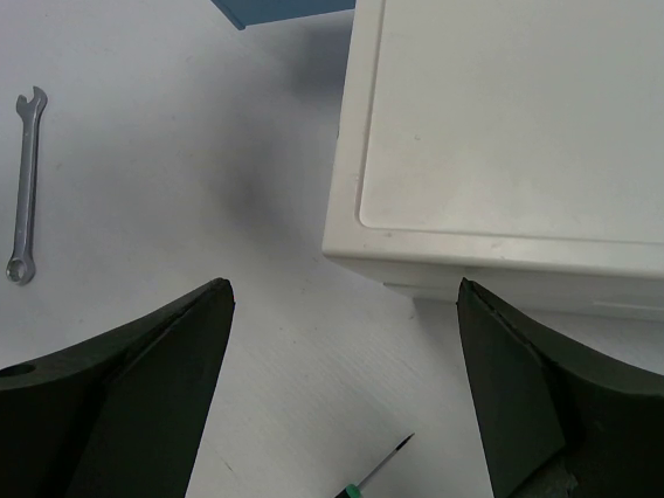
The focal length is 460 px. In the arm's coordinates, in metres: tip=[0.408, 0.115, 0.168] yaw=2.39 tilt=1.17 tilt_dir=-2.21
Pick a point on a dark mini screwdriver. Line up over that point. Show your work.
Dark mini screwdriver: at (348, 496)
Going straight down, the gripper lands at: (414, 328)
Error right in the image ≈ -0.042 m
Error up in the image ≈ -0.100 m
Image right, in the arm's axes = (cos(yaw), sin(yaw)) = (cos(2.39), sin(2.39)) = (-0.731, 0.683)
Image up, in the arm's axes = (-sin(yaw), cos(yaw)) = (-0.683, -0.731)
Move = error right × image right + error up × image up = -0.042 × (-0.731, 0.683) + (-0.100) × (-0.683, -0.731) = (0.099, 0.044) m
Goal = tip + move = (0.408, 0.115) + (0.099, 0.044) = (0.507, 0.159) m
Length of the move = √(0.099² + 0.044²) = 0.108 m
Already lined up (within 0.02 m)? 0.108 ≥ 0.02, so no
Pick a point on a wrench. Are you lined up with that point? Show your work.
Wrench: at (21, 268)
Going straight down, the gripper lands at: (414, 328)
Error right in the image ≈ -0.336 m
Error up in the image ≈ 0.056 m
Image right, in the arm's axes = (cos(yaw), sin(yaw)) = (cos(2.39), sin(2.39)) = (-0.731, 0.683)
Image up, in the arm's axes = (-sin(yaw), cos(yaw)) = (-0.683, -0.731)
Move = error right × image right + error up × image up = -0.336 × (-0.731, 0.683) + 0.056 × (-0.683, -0.731) = (0.207, -0.270) m
Goal = tip + move = (0.408, 0.115) + (0.207, -0.270) = (0.615, -0.155) m
Length of the move = √(0.207² + (-0.270)²) = 0.340 m
Lined up (within 0.02 m)? 0.340 ≥ 0.02, so no
